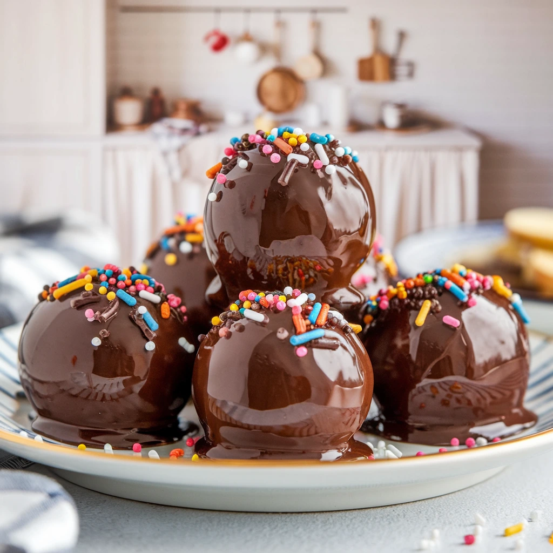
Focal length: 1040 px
pixel [79, 380] distance from lens	9.3 inches
the chocolate covered ball at [290, 216] → the yellow sprinkle at [69, 288] length	2.1 inches
range to pixel [496, 430]	9.7 inches
